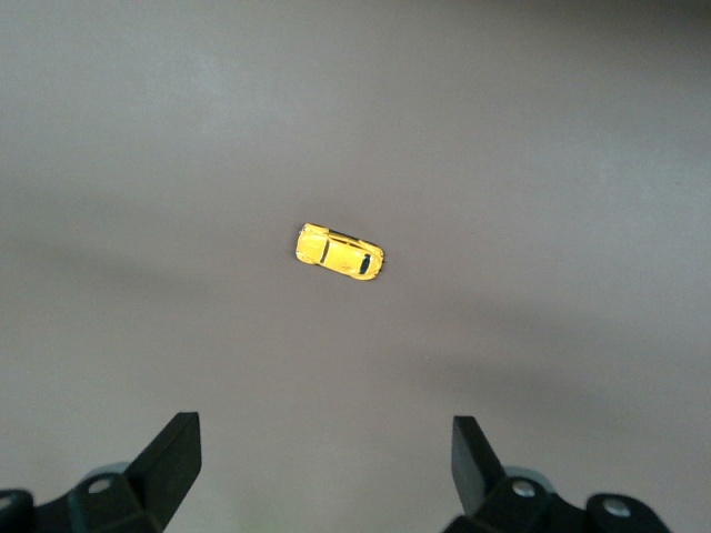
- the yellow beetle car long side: 11 centimetres
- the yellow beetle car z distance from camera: 51 centimetres
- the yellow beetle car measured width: 4 centimetres
